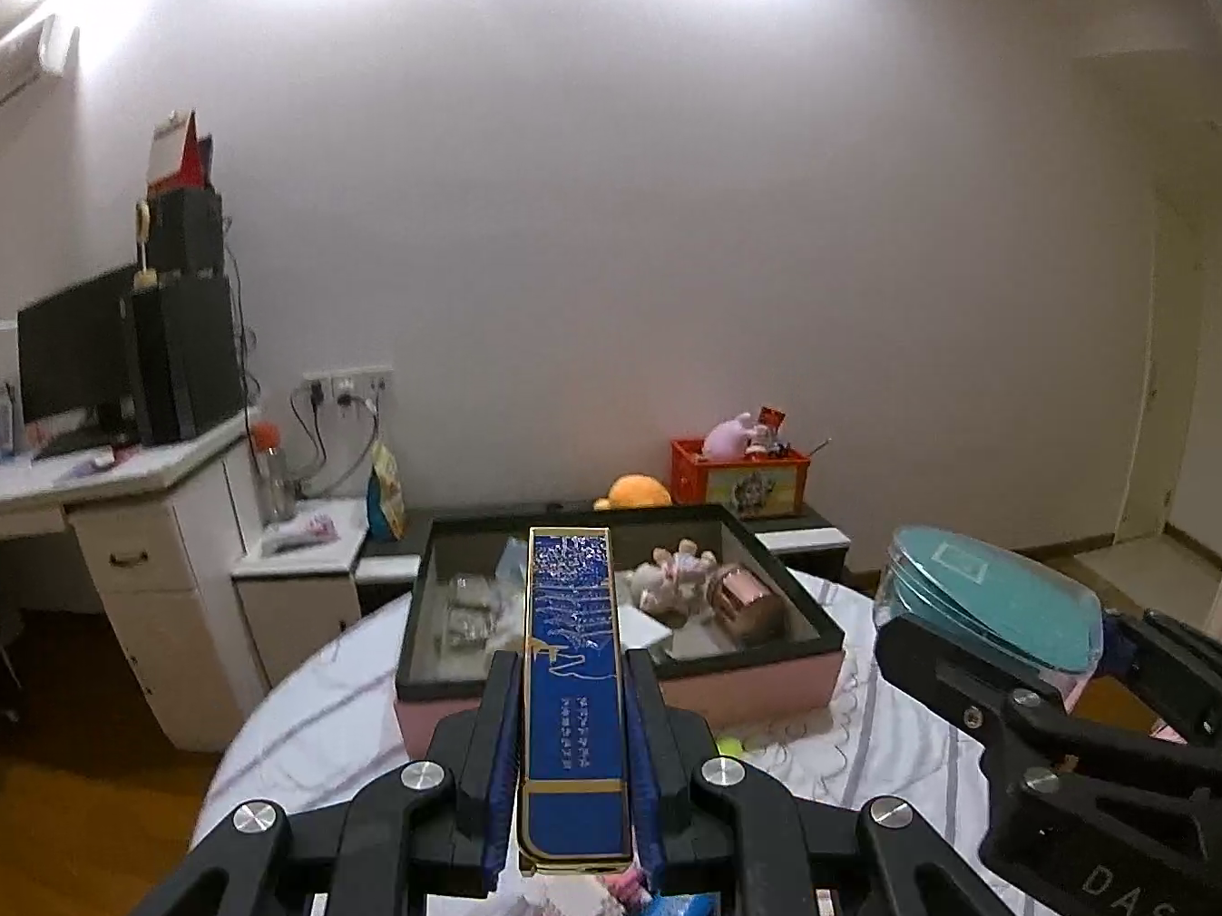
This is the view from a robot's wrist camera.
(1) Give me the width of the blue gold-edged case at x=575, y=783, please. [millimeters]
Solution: Best guess: 18 mm.
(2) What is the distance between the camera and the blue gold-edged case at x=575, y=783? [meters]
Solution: It's about 0.090 m away.
